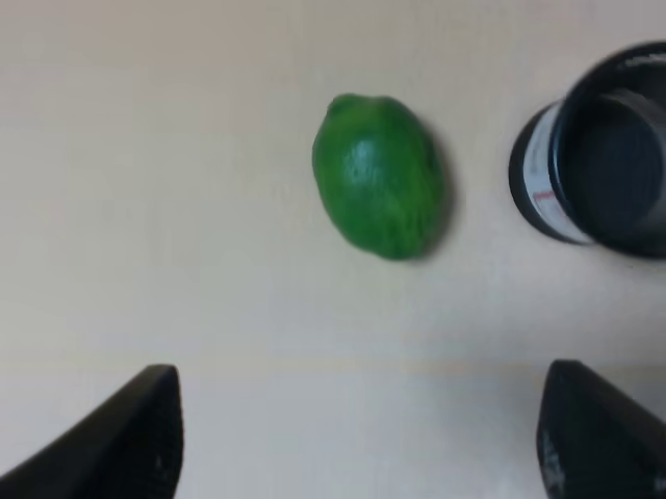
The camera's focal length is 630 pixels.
Q1. I'm wondering whether the lime is less wide than 0.044 meters.
A1. no

Q2. Give the 3D distance separating the pen cup at (604, 156) and the lime at (380, 175). In m, please. Tell me briefly.
A2. I'd say 0.088 meters.

Q3. Could you estimate how far the pen cup is from the camera? In m, please. Tell me briefly.
A3. 0.243 meters from the camera.

